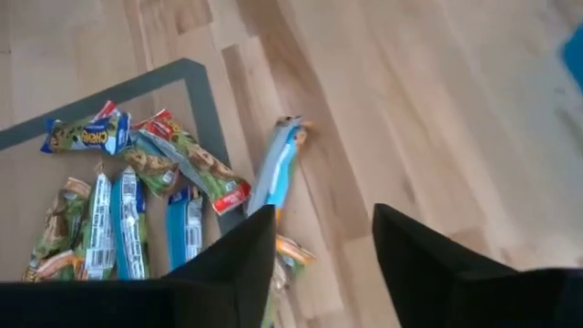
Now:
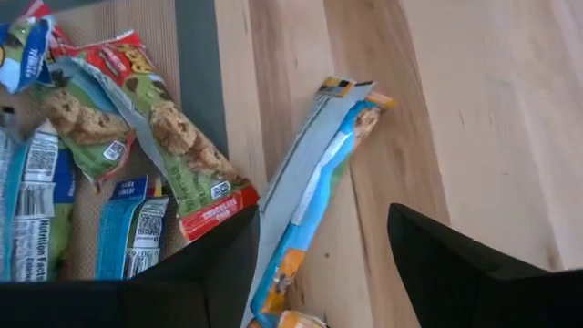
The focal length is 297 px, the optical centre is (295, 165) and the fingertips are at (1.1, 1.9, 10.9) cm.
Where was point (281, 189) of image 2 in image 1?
[261, 179]
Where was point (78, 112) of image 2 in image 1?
[146, 158]
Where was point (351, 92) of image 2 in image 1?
[291, 122]
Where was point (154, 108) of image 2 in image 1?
[189, 149]
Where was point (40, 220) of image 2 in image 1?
[133, 221]
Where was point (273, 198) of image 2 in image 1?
[258, 184]
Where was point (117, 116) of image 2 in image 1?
[165, 157]
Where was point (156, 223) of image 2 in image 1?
[197, 211]
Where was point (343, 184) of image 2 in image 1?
[297, 173]
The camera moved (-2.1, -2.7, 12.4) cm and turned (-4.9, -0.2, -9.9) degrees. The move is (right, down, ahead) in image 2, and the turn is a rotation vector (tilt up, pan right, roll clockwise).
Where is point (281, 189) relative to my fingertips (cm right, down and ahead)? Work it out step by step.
Same point in image 1: (261, 179)
Lens distortion: small
Corrected for the turn = (261, 179) rotated by (4.9, 0.2, 9.9) degrees = (262, 148)
Disparity in y = 148 - 189 = -41 px
Pixels from centre = 148 - 165 = -17 px
Depth = (focal length · move down - pixels from centre · move ahead) / disparity = (297 · (-2.7) - (-17) · 12.4) / (-41) = (-801.9 - (-210.8)) / (-41) = -591.1 / (-41) = 14.4 cm
Right of the camera = (x - centre x) · depth / focal length = (281 - 295) · 14.4 / 297 = -0.7 cm
Down from the camera = (y - centre y) · depth / focal length = (189 - 165) · 14.4 / 297 = 1.2 cm
Offset = (right, down, depth) - fingertips = (-0.7, 1.2, 14.4) - (1.1, 1.9, 10.9) = (-1.8, -0.7, 3.5) cm
Would the fingertips close on that exact spot? no
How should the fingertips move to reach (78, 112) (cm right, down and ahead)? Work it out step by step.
Same point in image 1: (146, 158)
Lens distortion: small
Corrected for the turn = (146, 158) rotated by (4.9, 0.2, 9.9) degrees = (152, 107)
Disparity in x = 152 - 78 = 74 px
Pixels from centre = 152 - 295 = -143 px
Depth = (focal length · move right - pixels from centre · move ahead) / disparity = (297 · (-2.1) - (-143) · 12.4) / 74 = (-623.7 - (-1773.2)) / 74 = 1149.5 / 74 = 15.5 cm
Right of the camera ≈ -11.5 cm
Down from the camera ≈ -2.8 cm
Offset = (right, down, depth) - fingertips = (-11.5, -2.8, 15.5) - (1.1, 1.9, 10.9) = (-12.6, -4.7, 4.6) cm
Would the fingertips close on that exact spot? no
